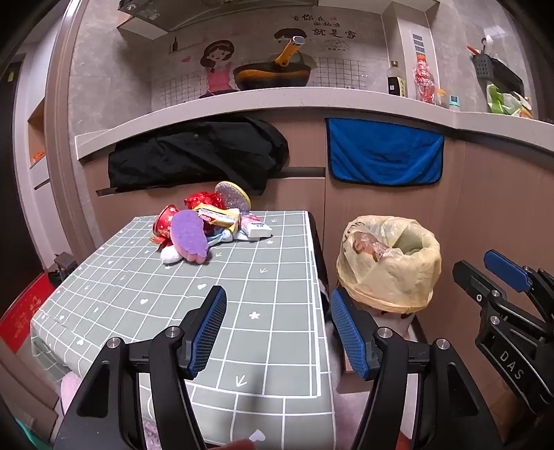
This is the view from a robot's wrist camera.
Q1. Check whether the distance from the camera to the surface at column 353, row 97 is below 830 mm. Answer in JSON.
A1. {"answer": true}

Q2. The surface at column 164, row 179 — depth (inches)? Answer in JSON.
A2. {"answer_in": 22.2}

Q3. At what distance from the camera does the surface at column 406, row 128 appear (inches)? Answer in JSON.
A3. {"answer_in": 17.4}

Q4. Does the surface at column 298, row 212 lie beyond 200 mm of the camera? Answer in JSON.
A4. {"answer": true}

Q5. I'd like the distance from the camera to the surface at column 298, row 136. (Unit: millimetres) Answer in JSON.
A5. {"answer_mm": 501}

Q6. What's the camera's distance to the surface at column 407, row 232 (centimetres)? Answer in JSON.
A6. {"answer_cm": 47.2}

